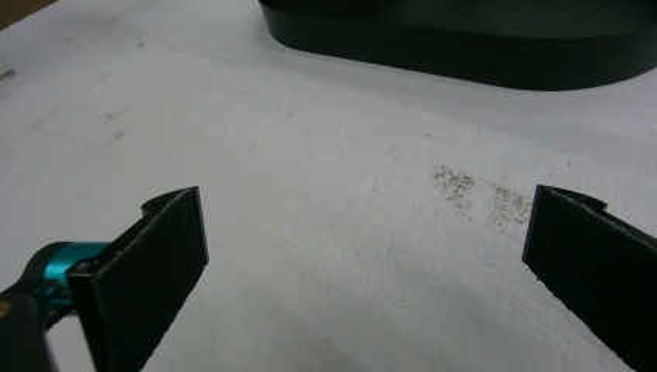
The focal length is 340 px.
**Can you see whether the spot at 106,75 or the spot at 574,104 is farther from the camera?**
spot at 106,75

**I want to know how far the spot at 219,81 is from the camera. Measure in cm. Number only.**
25.3

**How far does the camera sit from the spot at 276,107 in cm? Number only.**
21.7

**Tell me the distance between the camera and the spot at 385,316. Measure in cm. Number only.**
12.3

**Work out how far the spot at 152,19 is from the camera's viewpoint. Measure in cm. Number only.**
37.0

